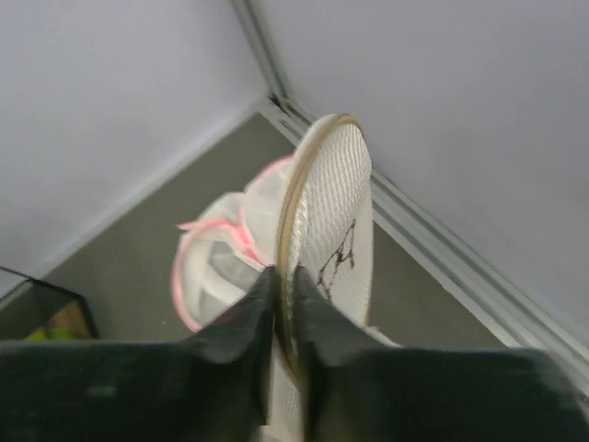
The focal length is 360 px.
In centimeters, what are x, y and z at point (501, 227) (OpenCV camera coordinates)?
(21.8, 0.4, 37.8)

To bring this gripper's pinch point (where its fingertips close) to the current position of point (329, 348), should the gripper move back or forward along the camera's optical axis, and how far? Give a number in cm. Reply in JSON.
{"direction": "back", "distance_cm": 7.9}

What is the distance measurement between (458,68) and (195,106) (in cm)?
45.2

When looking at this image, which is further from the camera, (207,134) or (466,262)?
(207,134)

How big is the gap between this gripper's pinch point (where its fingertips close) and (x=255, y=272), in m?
0.34

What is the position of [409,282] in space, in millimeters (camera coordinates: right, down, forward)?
(142, 71, 441)

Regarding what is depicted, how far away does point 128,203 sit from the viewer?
0.64 m

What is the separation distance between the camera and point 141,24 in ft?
1.60

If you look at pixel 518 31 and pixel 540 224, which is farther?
pixel 540 224

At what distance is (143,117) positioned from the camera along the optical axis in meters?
0.57

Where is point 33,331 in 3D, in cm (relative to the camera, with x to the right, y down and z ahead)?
(-39.9, 16.3, 54.5)

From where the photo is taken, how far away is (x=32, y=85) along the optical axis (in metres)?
0.46

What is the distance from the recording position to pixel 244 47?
590mm

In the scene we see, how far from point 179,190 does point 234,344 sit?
583 mm

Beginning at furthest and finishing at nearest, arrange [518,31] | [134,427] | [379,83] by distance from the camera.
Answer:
1. [379,83]
2. [518,31]
3. [134,427]

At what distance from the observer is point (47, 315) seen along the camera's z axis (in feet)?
1.80

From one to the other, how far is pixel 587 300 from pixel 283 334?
1.170 feet

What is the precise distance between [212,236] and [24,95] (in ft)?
0.99

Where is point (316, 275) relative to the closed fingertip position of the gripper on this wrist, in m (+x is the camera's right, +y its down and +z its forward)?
(0.012, 0.000, -0.006)

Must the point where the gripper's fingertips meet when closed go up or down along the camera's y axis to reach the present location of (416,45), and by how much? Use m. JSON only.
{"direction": "up", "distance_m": 0.171}

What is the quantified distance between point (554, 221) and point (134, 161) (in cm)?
59.5

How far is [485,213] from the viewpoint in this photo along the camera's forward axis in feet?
1.26

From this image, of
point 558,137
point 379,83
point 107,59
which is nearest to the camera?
point 558,137

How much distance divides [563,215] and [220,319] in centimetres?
31.3

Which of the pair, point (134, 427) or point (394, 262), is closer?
point (134, 427)

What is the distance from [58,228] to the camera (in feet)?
2.02

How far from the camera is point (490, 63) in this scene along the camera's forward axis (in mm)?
252
